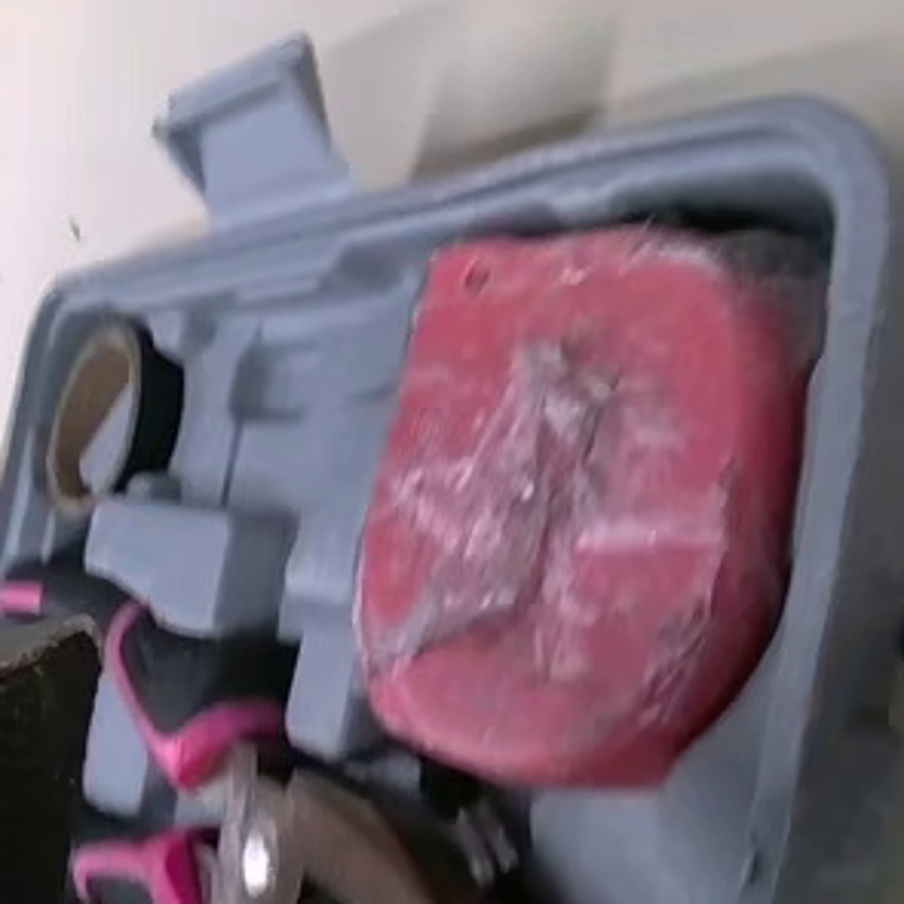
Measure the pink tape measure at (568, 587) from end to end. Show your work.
Real span ≈ 5.4 cm
Edges: (542, 785), (615, 232)
Span in the image = √((615 - 542)² + (785 - 232)²) = 558 px
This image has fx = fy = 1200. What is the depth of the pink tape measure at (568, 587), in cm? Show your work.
Depth = focal length · real span / span in the image = 1200 · 5.4 / 558 = 11.6 cm
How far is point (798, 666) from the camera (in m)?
0.09
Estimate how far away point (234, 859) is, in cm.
15.6
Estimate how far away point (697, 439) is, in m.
0.10
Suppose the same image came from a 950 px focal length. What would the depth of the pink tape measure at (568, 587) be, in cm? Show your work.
Depth = focal length · real span / span in the image = 950 · 5.4 / 558 = 9.2 cm
